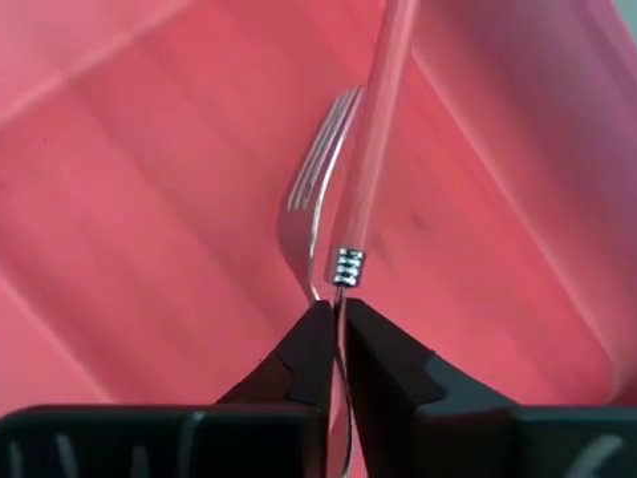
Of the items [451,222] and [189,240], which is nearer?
[189,240]

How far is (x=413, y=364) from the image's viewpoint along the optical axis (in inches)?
2.79

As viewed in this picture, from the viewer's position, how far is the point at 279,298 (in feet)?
0.52

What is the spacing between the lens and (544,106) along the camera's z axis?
0.504ft

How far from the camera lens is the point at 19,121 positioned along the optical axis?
0.14 meters

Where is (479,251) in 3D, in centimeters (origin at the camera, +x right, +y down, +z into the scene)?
(6.6, 0.5, 17.9)

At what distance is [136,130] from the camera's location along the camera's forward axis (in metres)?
0.15

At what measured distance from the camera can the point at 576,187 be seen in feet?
0.54

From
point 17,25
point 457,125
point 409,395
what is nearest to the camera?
point 409,395

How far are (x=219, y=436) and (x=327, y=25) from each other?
0.16 m

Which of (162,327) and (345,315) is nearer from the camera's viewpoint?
(345,315)

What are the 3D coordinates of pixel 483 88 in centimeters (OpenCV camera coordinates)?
(6.2, -5.7, 16.5)

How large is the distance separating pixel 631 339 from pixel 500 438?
193mm

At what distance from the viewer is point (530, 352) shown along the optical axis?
0.18m

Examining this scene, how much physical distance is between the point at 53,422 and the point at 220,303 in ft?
0.40

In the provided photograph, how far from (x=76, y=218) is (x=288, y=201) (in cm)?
7.3

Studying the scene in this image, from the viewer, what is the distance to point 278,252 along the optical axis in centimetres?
15.9

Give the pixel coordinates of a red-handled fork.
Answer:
[377, 120]
